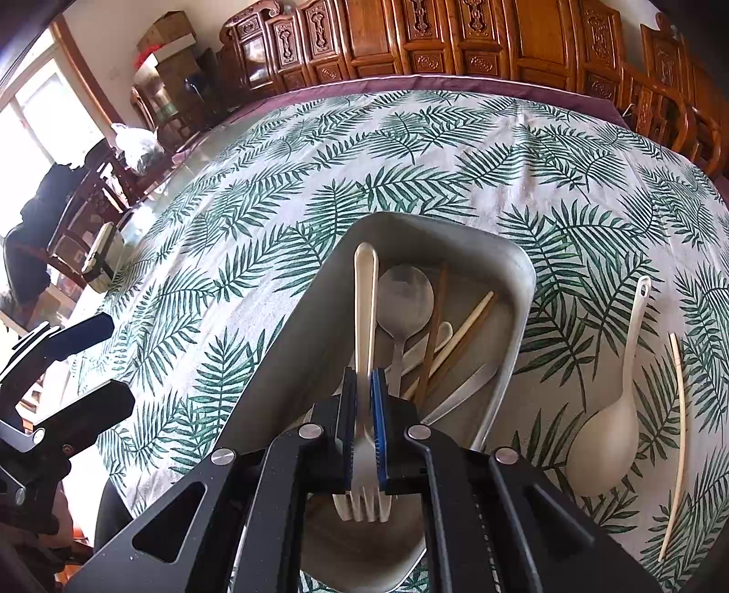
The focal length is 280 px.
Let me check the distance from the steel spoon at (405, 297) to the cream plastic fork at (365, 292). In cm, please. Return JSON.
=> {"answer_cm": 5.7}
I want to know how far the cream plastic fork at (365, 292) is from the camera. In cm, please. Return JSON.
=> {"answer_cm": 13.9}
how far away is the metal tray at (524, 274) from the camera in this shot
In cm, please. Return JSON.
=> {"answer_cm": 14.2}
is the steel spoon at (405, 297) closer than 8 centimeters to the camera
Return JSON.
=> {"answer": false}
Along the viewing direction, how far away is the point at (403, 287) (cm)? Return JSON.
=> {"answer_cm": 19.1}
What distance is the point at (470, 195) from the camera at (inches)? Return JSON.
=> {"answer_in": 9.7}
